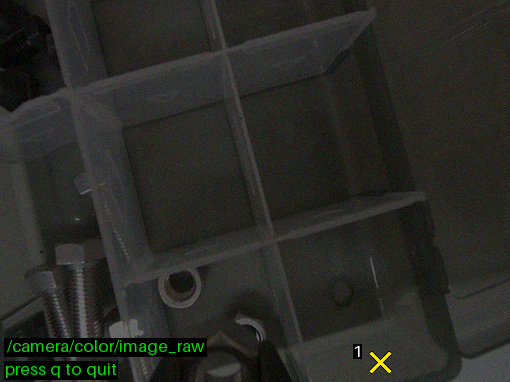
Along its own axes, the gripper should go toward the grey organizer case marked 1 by eight centimetres to the right and five centimetres down.
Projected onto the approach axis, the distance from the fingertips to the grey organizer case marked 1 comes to three centimetres.
